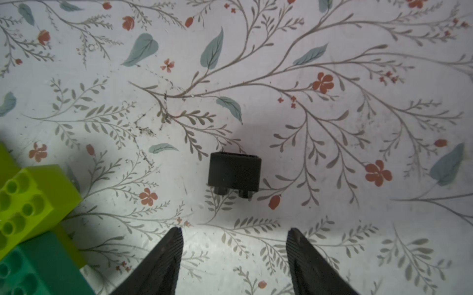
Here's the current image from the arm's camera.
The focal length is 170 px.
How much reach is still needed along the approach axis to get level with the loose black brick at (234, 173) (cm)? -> 2.4 cm
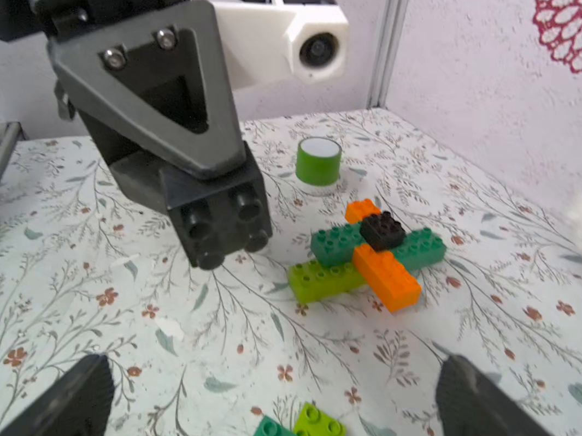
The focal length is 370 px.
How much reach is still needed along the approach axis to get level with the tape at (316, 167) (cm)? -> 38.5 cm
